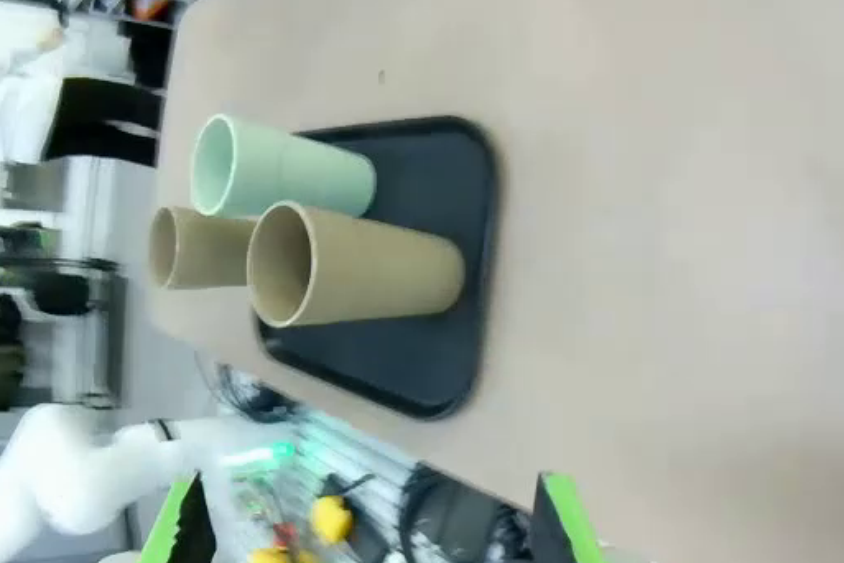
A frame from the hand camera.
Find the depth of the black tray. approximately 53.0 centimetres
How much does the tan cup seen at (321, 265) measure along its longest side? approximately 17.2 centimetres
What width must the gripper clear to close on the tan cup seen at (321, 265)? approximately 7.4 centimetres
